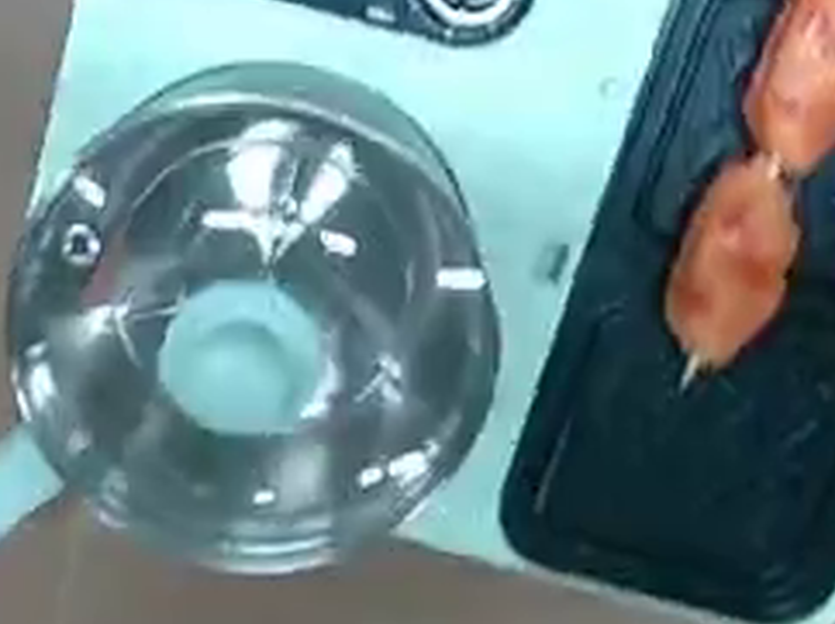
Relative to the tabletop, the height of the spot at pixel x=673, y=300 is 0.064 meters.
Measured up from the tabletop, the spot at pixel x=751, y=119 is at 0.060 meters.
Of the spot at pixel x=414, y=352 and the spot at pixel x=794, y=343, the spot at pixel x=414, y=352 is higher.
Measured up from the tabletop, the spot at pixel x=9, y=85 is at 0.000 meters.
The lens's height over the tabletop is 0.548 meters.
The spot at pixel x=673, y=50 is 0.052 meters above the tabletop.
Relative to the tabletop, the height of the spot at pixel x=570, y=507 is 0.051 meters.
